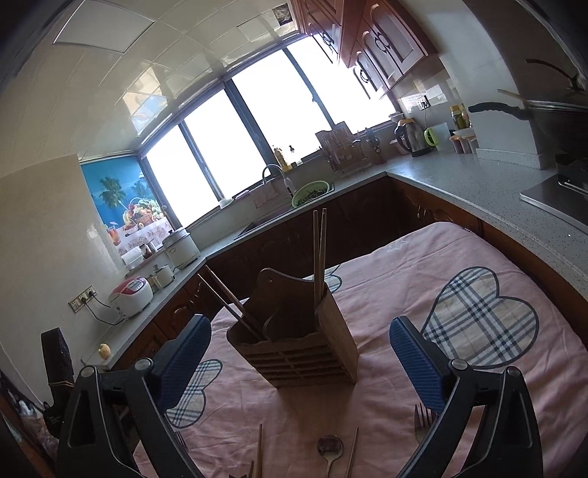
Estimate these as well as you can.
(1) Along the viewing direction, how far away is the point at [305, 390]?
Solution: 30.2 centimeters or so.
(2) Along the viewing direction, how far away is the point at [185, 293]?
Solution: 133.4 centimeters or so.
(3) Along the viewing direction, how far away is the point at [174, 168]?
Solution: 214.2 centimeters or so.
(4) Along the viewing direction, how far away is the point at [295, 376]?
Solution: 29.8 centimeters or so.
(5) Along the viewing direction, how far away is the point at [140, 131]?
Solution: 175.7 centimeters or so.
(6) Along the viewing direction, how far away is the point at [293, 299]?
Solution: 30.3 centimeters or so.
